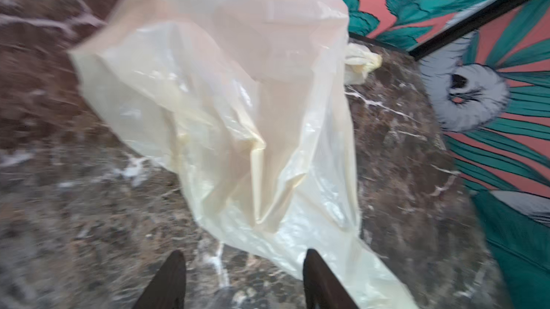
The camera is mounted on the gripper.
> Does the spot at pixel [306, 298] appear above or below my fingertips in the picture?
Below.
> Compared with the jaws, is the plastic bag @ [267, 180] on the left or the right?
Right.
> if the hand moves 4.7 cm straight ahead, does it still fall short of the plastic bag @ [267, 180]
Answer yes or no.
Yes.
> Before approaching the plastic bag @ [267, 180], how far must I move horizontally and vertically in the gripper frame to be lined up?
Right by 2.0 cm, down by 4.2 cm.
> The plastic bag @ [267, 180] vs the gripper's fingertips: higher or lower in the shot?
Higher.
